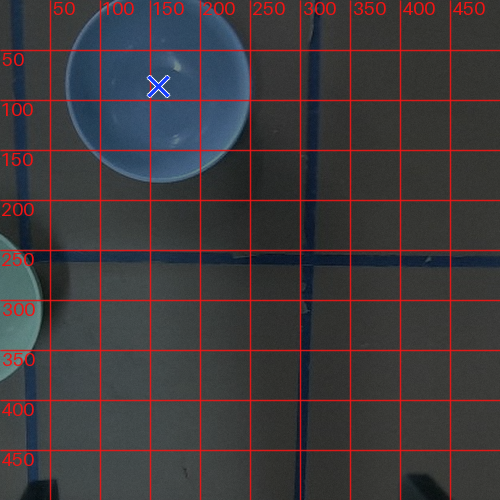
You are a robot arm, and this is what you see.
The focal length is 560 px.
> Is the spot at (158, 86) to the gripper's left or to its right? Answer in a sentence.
Pretty sure it's left.
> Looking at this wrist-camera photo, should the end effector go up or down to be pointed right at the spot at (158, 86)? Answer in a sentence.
Move the hand up.
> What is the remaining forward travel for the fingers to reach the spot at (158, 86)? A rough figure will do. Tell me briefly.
31 cm from the fingertips.
